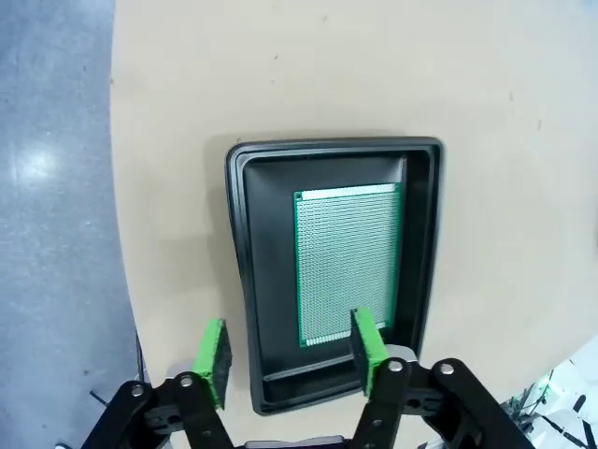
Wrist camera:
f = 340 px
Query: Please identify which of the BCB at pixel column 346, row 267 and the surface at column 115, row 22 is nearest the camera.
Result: The surface at column 115, row 22
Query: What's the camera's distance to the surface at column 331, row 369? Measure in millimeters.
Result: Around 256 mm
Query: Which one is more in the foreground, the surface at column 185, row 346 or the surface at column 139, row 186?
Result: The surface at column 139, row 186
